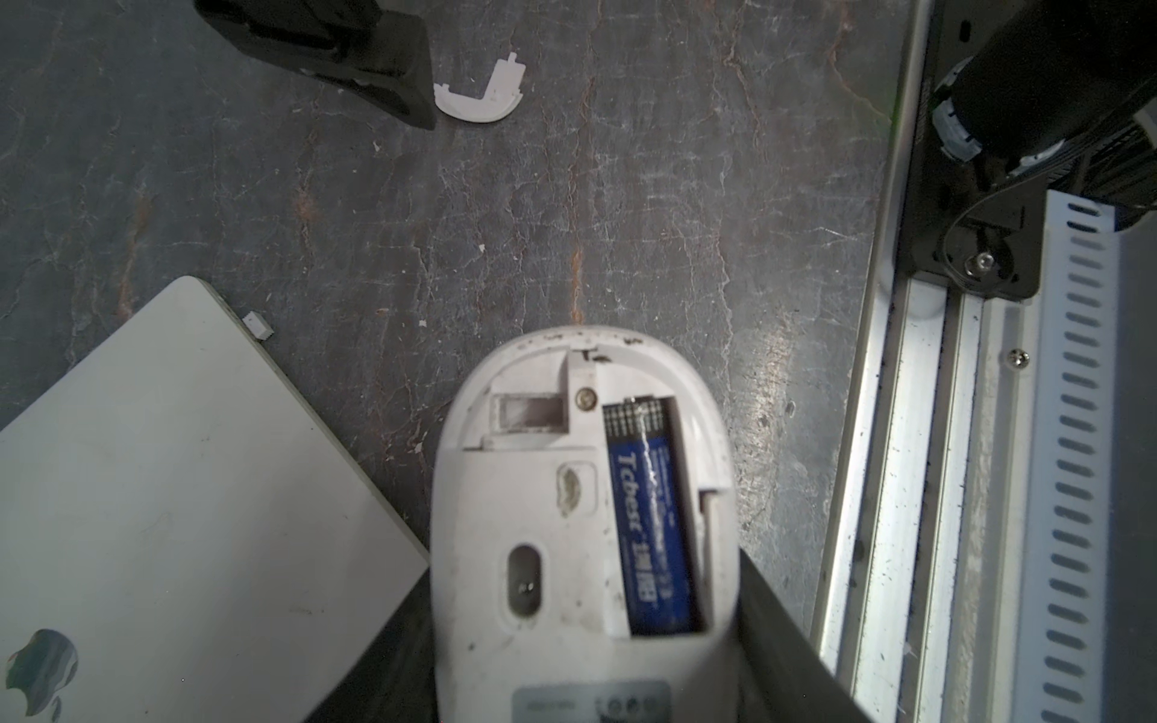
The blue battery is how far from the camera? [inches]
The distance from the camera to the blue battery is 2.9 inches.
Width across the blue battery, please. [inches]
The real width of the blue battery is roughly 0.4 inches.
